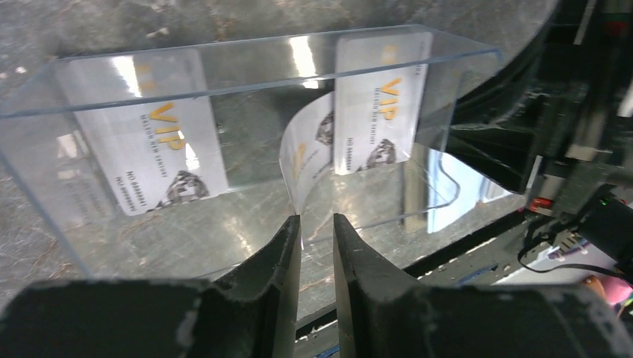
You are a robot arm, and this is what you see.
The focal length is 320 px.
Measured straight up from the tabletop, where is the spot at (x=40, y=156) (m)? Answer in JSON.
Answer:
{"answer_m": 0.000}
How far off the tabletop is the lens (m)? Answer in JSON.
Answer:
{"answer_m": 0.175}
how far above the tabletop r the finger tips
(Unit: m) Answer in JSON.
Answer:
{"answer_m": 0.074}
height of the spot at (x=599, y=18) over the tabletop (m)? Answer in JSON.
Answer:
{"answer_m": 0.091}
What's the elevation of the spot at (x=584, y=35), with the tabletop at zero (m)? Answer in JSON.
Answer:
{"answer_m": 0.092}
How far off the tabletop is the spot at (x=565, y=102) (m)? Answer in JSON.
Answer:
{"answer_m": 0.103}
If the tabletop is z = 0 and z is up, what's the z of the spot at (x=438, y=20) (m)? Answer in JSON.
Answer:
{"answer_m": 0.000}
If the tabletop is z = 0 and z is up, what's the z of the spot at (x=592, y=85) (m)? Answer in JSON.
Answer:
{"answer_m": 0.106}
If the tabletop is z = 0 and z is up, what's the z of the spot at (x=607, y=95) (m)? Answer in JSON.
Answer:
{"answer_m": 0.111}
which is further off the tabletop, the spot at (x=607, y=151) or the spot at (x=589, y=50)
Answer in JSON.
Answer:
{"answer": "spot at (x=607, y=151)"}
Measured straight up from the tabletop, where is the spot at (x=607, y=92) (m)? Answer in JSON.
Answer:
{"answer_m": 0.111}
